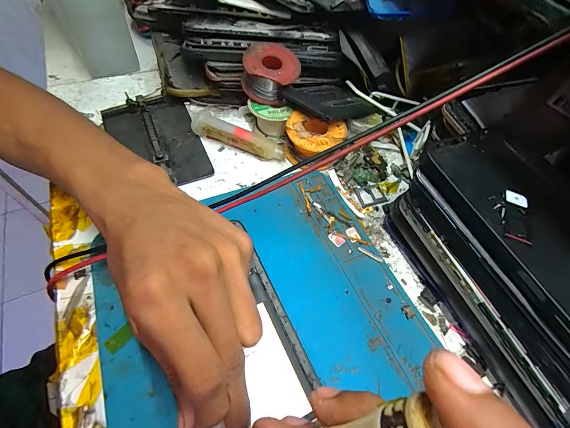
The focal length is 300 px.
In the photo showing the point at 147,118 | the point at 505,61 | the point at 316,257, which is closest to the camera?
the point at 505,61

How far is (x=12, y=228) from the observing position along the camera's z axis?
4.145ft

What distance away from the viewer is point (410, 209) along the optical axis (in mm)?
212

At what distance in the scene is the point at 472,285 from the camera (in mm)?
178

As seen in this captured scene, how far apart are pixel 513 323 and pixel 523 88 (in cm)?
20.4

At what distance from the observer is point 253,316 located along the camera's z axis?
0.15 meters

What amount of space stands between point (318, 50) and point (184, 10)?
156 millimetres

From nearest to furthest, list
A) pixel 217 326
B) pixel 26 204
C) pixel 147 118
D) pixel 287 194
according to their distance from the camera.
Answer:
1. pixel 217 326
2. pixel 287 194
3. pixel 147 118
4. pixel 26 204

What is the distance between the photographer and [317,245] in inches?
9.28

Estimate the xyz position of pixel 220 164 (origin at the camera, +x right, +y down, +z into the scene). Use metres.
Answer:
(-0.059, -0.045, 0.277)

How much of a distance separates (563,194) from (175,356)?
0.25 metres

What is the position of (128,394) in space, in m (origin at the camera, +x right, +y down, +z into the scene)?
(-0.088, 0.102, 0.170)

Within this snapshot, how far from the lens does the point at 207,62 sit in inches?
11.61

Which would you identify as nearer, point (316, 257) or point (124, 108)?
point (316, 257)

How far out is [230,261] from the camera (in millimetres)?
147

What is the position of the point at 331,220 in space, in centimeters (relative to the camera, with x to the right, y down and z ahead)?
(3.8, 0.6, 24.7)

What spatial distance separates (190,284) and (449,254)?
15.6 cm

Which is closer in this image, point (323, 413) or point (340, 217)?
point (323, 413)

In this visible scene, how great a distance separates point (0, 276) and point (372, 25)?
5.610 feet

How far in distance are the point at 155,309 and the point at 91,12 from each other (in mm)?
324

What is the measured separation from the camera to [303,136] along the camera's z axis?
261mm

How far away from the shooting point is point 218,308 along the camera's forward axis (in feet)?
0.44

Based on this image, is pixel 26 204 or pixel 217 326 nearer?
pixel 217 326
